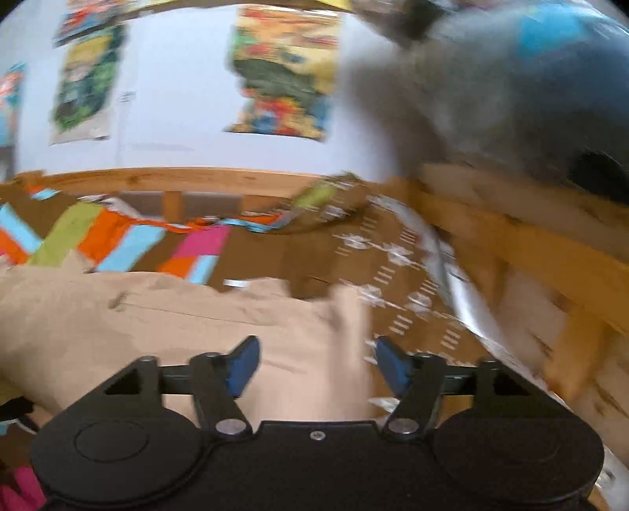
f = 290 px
depth check: the brown patterned cover located at (385, 255) vs the spot at pixel (288, 100), which is farther
Answer:
The spot at pixel (288, 100)
Which is farther out, the spot at pixel (233, 287) or the spot at pixel (512, 381)?
Answer:
The spot at pixel (233, 287)
Please tell me the depth of the spot at pixel (420, 453) as seen from the camera. Use mm.
Answer:
Approximately 47 millimeters
Does the spot at pixel (152, 90) appear closer to the camera than the spot at pixel (308, 335) in this picture? Answer yes or no.
Answer:
No
How far away does the spot at pixel (235, 307) sit from the point where this was shot? Use mm.
Answer:
Approximately 332 millimeters
